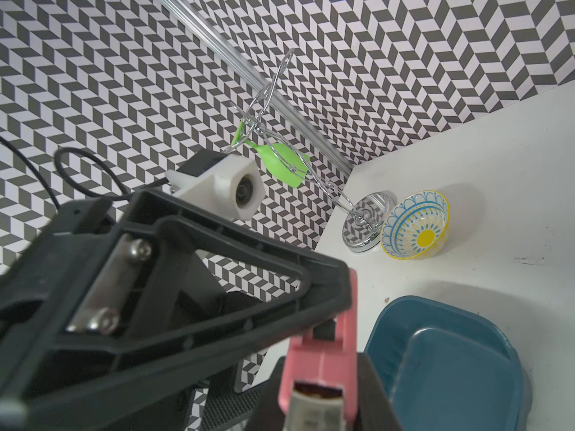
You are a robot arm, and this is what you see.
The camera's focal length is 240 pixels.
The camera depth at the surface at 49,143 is 48.6 centimeters.
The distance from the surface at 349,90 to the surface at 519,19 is 27.8 centimeters.
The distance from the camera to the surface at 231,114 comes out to 64.0 centimeters.
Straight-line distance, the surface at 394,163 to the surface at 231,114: 42.5 centimeters.
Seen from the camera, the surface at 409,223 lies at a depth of 40.0 centimeters.
